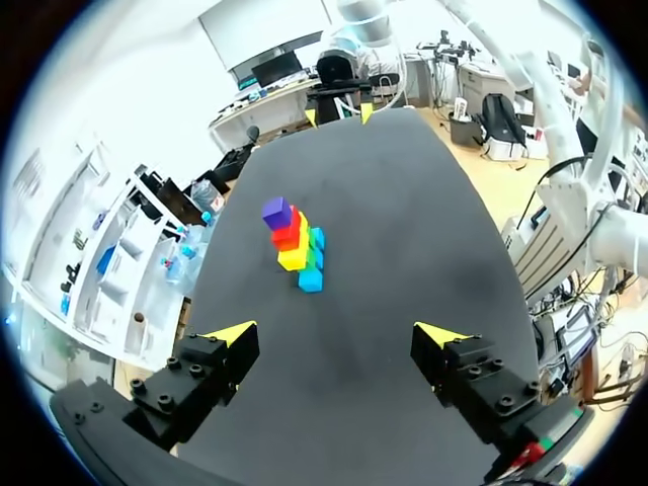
Q1. For this photo, is the point at x=438, y=111 or the point at x=215, y=144 closer to the camera?
A1. The point at x=438, y=111 is nearer.

Q2. I need the depth offset of the point at x=413, y=101 relative to the point at x=296, y=419, please. Answer in centimeters.
A2. The point at x=413, y=101 sits 200.0 cm further back.

Q3. What's farther from the viewpoint: the point at x=503, y=349 or the point at x=495, y=281?
A3. The point at x=495, y=281 is more distant.

